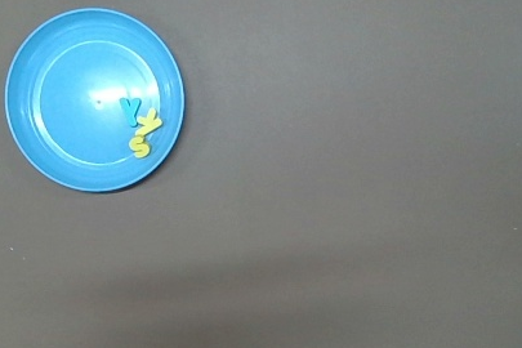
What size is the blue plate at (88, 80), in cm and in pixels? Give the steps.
Real size ≈ 19.9 cm
Edge pixels: (94, 9), (94, 191)
Size in pixels = 191 − 9 = 182 px
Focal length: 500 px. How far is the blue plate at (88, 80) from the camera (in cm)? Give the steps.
Depth = focal length × real size ÷ size in pixels = 500 × 19.9 ÷ 182 = 54.7 cm
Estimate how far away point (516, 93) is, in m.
0.553
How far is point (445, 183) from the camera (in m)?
0.567
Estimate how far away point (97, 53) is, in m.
0.558
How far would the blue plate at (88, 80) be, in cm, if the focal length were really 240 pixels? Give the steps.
Depth = focal length × real size ÷ size in pixels = 240 × 19.9 ÷ 182 = 26.2 cm
